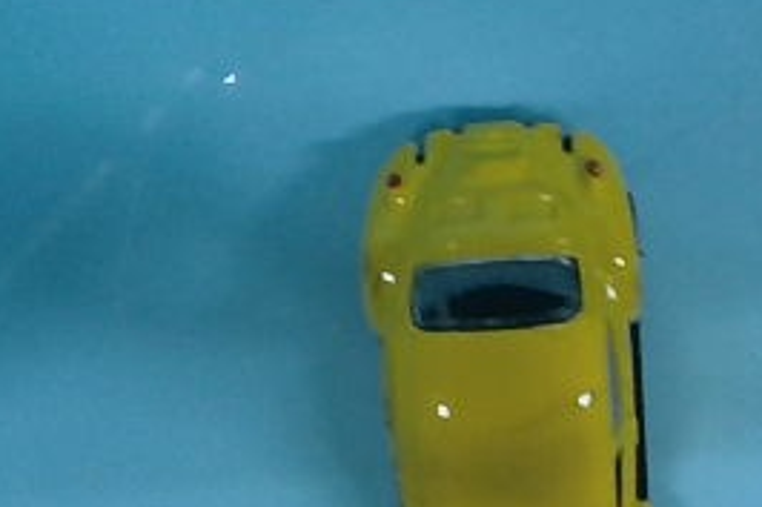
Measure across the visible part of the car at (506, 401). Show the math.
Actual span ≈ 4.5 cm
Opposite edges: (388, 408), (642, 394)
Span in the image = sqrt((642 - 388)^2 + (408 - 394)^2) = 254 px
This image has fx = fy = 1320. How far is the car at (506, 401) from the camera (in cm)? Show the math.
Depth = focal length * actual span / span in the image = 1320 * 4.5 / 254 = 23.4 cm
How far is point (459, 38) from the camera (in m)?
0.243
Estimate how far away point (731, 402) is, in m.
0.262
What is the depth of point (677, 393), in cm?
26.1
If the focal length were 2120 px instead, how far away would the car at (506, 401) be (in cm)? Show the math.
Depth = focal length * actual span / span in the image = 2120 * 4.5 / 254 = 37.6 cm
